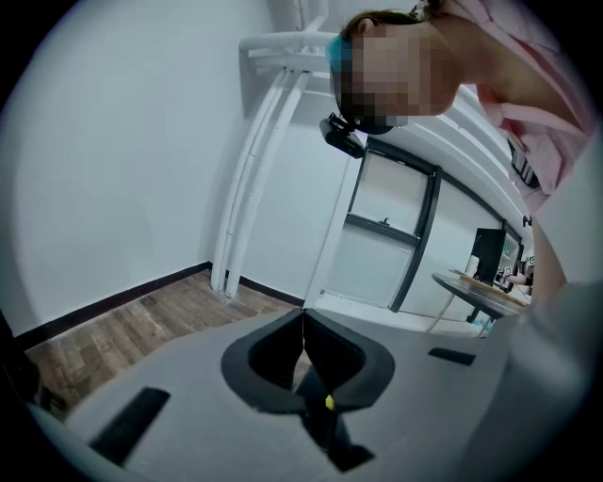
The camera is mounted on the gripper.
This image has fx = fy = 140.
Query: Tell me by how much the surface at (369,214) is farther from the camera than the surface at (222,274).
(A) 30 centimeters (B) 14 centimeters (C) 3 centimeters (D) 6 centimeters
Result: A
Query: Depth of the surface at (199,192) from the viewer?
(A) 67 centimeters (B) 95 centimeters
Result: B
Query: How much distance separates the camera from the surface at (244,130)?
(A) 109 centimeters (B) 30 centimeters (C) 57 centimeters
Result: A
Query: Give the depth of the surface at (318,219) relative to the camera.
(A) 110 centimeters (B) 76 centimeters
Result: A
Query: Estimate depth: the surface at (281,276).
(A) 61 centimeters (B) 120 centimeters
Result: B
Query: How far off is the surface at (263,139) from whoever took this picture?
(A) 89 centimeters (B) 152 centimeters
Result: A
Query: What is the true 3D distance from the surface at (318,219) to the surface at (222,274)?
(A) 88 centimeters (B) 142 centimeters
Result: A
